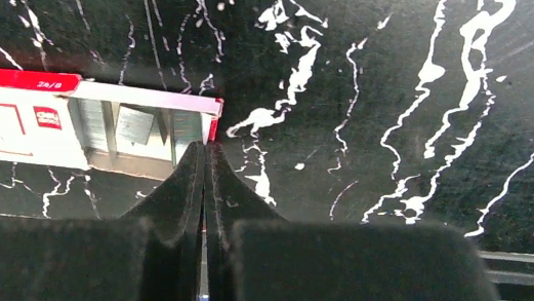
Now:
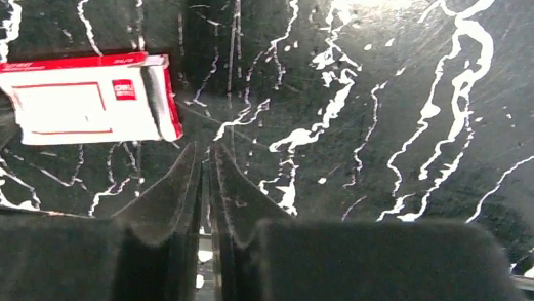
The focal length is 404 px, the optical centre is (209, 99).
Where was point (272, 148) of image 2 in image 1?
[229, 133]
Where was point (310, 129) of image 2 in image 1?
[272, 108]
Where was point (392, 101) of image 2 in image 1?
[376, 64]
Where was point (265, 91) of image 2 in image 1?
[205, 66]
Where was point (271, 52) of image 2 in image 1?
[200, 14]
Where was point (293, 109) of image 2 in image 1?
[246, 85]
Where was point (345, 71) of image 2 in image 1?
[306, 30]
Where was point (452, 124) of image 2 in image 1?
[464, 88]
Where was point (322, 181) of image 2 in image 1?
[300, 167]
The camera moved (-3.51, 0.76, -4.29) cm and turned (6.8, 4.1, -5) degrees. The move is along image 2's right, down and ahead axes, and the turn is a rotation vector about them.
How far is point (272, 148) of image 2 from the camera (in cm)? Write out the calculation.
Match in image 1: (229, 133)
Lens distortion: small
With the camera's turn undone = (229, 133) rotated by (-6.8, -4.1, 5) degrees = (195, 182)
Parallax in x = 195 − 272 = -77 px
Pixels from centre = 195 − 209 = -14 px
Depth = (focal length × move right − pixels from centre × move ahead) ÷ parallax = (404 × (-3.51) − (-14) × (-4.29)) ÷ (-77) = (-1418.04 − 60.06) ÷ (-77) = -1478.1 ÷ (-77) = 19.2 cm
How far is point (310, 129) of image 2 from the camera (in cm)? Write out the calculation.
Match in image 1: (272, 108)
Lens distortion: small
With the camera's turn undone = (272, 108) rotated by (-6.8, -4.1, 5) degrees = (240, 160)
Parallax in x = 240 − 310 = -70 px
Pixels from centre = 240 − 209 = 31 px
Depth = (focal length × move right − pixels from centre × move ahead) ÷ parallax = (404 × (-3.51) − 31 × (-4.29)) ÷ (-70) = (-1418.04 − (-132.99)) ÷ (-70) = -1285.05 ÷ (-70) = 18.4 cm
